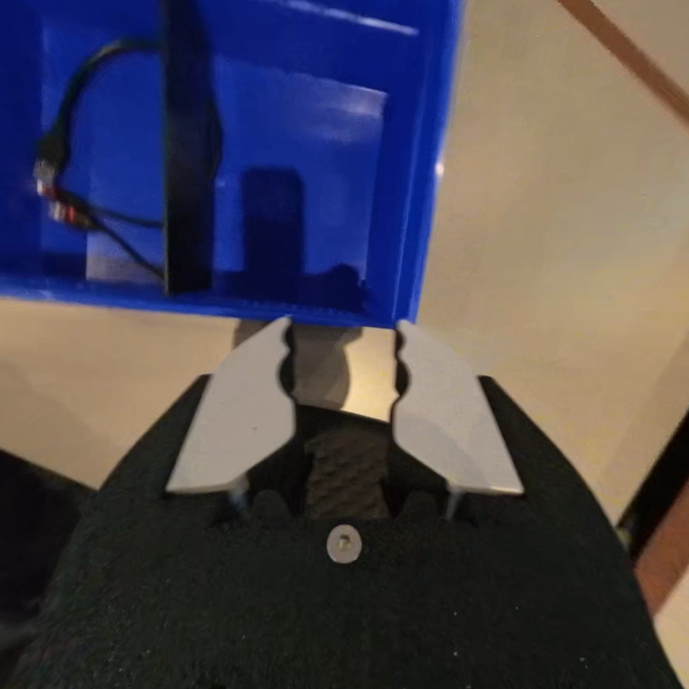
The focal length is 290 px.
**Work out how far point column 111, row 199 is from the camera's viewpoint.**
about 231 mm

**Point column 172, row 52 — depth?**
about 164 mm

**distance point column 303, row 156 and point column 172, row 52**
about 103 mm

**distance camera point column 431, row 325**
about 276 mm

